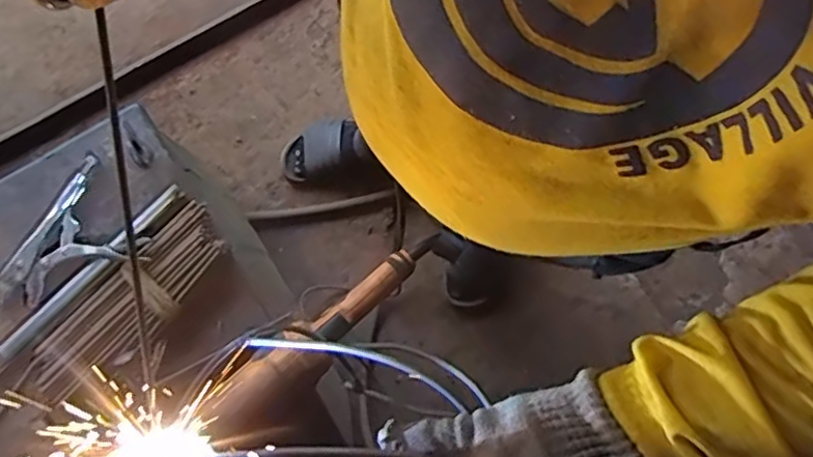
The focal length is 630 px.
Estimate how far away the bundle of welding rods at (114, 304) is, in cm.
67.7
